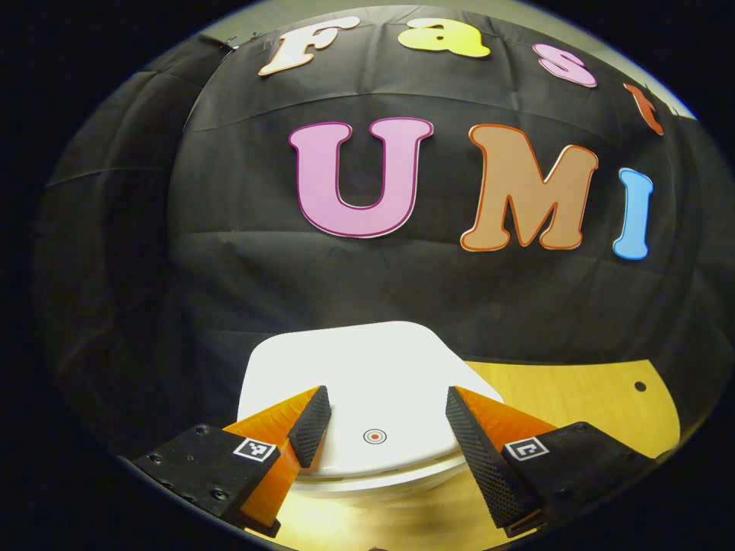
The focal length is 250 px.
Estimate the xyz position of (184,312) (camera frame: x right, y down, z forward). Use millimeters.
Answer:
(-633, 139, 643)

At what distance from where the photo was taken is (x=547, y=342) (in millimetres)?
504

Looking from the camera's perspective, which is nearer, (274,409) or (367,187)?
(274,409)

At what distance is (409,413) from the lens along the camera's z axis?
5.82 inches

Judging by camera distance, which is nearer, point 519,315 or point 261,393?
point 261,393

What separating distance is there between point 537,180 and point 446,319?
0.420 m

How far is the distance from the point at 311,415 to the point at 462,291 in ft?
1.550

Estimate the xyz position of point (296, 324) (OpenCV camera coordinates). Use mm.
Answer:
(-203, 155, 655)

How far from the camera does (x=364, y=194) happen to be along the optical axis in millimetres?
479

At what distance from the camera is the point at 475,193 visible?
1.342 feet

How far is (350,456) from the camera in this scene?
0.113 m

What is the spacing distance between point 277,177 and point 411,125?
1.073ft

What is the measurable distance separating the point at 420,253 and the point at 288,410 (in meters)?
0.442

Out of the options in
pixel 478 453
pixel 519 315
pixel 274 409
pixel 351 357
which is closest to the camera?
pixel 478 453

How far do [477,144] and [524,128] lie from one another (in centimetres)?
13.9

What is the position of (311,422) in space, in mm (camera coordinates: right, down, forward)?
(-34, 95, 111)

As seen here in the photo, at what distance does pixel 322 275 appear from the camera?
57.7 cm

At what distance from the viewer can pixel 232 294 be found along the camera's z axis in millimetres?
635

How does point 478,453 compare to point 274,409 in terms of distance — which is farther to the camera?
point 274,409

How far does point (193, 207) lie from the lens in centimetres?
54.3

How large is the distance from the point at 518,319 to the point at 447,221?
331 millimetres

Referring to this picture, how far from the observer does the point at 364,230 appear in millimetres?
510

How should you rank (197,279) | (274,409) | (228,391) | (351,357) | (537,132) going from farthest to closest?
(228,391), (197,279), (537,132), (351,357), (274,409)
